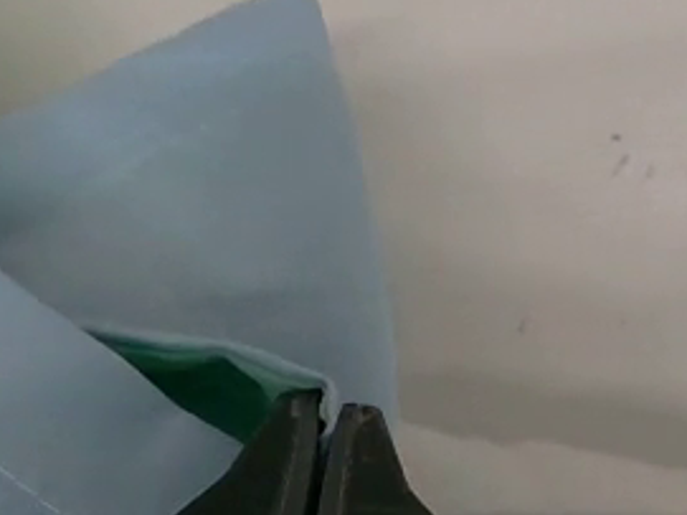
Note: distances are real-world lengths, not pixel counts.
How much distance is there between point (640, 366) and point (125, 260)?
9.01 inches

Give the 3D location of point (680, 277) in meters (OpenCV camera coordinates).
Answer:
(0.147, 0.009, 0.430)

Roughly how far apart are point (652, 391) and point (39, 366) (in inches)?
11.31

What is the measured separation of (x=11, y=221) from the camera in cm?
32.4

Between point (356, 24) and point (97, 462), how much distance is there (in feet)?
0.751

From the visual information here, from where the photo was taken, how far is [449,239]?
1.314 feet

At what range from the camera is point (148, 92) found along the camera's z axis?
0.327 meters

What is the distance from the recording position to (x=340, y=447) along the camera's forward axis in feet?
0.392

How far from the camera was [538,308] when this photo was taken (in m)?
0.412

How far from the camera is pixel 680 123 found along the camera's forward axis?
1.412 ft

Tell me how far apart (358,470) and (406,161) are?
0.964 ft

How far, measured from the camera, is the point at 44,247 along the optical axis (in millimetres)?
321

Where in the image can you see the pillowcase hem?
(216, 374)

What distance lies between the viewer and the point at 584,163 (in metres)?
0.417

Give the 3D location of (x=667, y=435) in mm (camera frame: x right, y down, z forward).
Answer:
(142, 78, 429)
